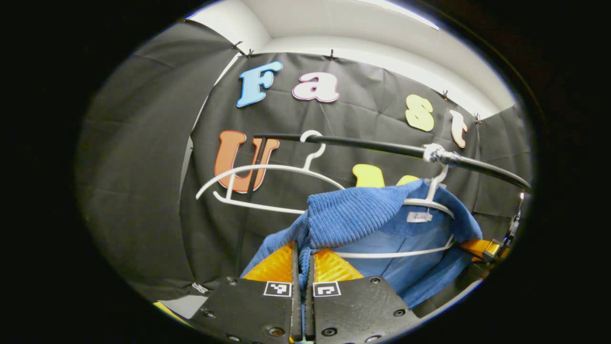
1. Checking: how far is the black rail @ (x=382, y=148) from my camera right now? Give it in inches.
That's 8.1 in.
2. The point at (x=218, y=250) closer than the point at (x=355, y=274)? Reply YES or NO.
NO
